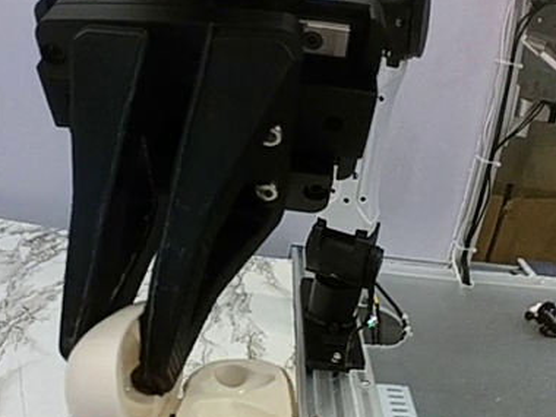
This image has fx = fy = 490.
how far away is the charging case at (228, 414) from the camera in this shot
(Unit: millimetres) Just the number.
79

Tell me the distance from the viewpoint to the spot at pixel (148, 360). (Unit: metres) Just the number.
0.087

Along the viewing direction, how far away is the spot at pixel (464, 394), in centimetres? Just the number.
51.8

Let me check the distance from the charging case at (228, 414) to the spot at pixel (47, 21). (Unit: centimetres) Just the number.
10.4

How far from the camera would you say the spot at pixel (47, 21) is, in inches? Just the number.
4.4

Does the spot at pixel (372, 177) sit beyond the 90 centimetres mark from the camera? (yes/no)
no

